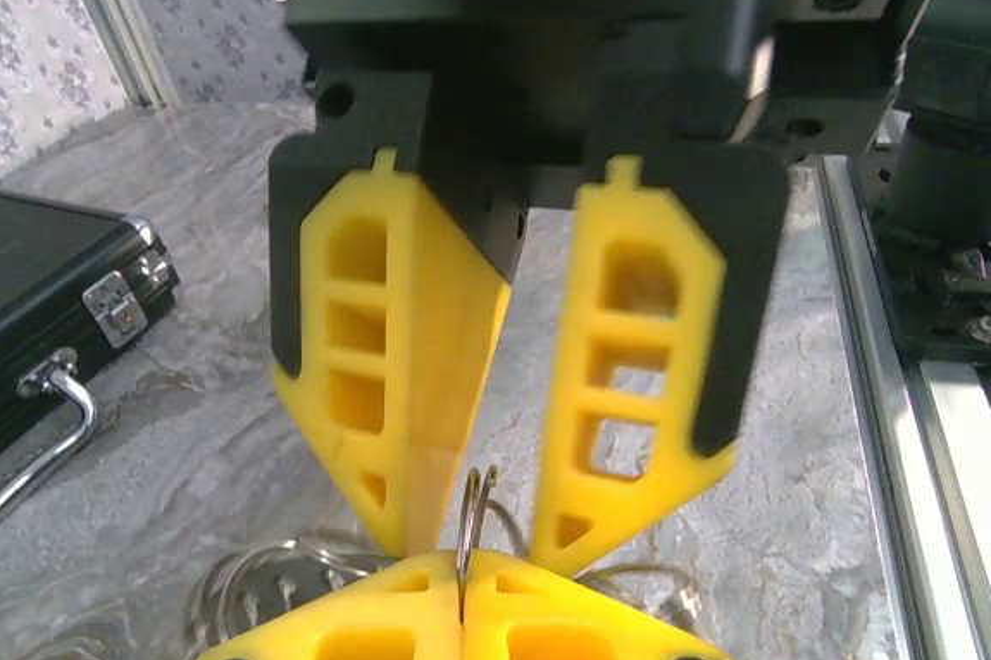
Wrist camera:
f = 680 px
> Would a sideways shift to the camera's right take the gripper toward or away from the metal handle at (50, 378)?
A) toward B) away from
B) away from
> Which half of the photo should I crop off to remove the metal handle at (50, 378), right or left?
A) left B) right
A) left
